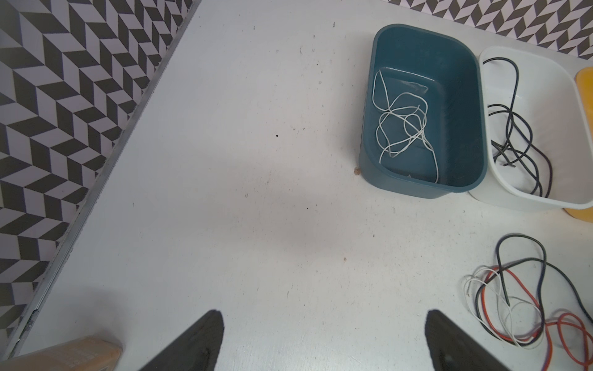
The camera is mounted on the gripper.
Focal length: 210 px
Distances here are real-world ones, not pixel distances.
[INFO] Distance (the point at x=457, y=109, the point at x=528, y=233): 21.3 cm
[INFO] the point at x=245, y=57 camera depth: 35.9 cm
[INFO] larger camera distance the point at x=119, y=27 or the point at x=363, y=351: the point at x=119, y=27
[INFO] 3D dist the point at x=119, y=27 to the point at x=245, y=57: 17.1 cm
